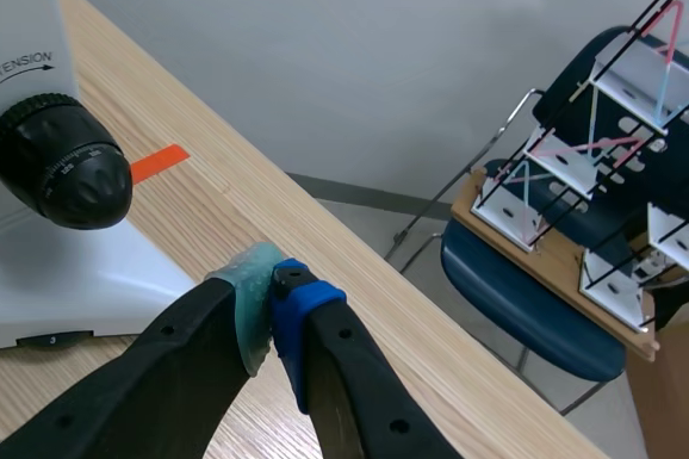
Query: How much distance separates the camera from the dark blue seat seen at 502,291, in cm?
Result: 93.3 cm
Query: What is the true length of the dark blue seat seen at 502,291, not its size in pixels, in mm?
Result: 424 mm
